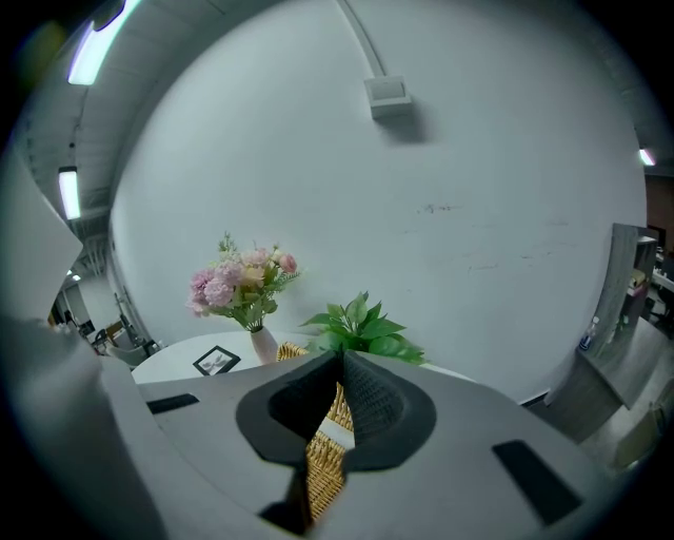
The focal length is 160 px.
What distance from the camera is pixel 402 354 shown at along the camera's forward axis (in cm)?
18.7

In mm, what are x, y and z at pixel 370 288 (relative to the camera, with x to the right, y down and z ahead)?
(78, 44, 406)

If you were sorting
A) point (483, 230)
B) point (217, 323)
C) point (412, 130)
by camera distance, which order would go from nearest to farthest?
1. point (412, 130)
2. point (483, 230)
3. point (217, 323)

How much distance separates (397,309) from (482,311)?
0.255 m

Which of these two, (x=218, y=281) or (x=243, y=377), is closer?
(x=243, y=377)

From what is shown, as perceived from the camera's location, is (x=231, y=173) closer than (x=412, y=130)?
No

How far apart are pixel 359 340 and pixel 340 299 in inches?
8.24

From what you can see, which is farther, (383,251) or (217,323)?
(217,323)

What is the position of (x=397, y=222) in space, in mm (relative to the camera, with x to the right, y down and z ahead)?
(133, -114, 347)

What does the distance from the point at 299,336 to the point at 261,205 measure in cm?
42.5

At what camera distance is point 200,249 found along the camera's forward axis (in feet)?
1.680

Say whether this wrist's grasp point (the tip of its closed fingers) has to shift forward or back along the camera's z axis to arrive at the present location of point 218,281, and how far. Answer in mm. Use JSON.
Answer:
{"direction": "forward", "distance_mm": 105}

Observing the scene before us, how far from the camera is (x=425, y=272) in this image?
1.194 feet

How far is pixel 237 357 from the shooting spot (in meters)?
0.418

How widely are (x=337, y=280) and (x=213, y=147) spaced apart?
628mm

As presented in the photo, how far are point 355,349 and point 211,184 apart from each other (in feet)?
2.164

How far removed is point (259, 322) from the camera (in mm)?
340

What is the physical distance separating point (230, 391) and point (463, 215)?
0.458 meters

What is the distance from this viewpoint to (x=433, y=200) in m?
0.314

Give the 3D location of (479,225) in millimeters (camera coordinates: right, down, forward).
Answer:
(334, -111, 301)

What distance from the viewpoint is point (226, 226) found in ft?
1.482

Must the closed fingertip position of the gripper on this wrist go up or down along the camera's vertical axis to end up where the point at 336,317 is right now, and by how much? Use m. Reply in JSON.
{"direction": "down", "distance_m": 0.031}

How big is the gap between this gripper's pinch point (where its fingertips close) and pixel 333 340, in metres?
0.139

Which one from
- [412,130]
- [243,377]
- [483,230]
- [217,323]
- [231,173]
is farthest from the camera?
[217,323]

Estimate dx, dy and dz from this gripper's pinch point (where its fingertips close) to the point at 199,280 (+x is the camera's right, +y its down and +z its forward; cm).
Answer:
(-23.0, -3.9, 11.0)

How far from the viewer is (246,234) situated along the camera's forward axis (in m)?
0.443

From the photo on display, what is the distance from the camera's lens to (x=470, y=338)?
38.1cm
